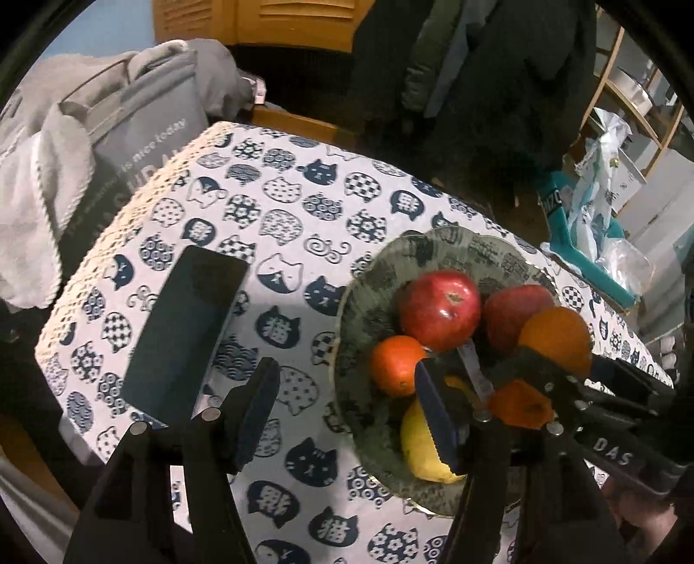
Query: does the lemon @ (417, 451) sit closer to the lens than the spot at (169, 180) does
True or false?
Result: True.
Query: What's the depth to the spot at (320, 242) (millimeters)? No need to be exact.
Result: 256 millimetres.
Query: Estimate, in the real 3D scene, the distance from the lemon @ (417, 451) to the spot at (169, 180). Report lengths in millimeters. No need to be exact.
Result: 359 millimetres.
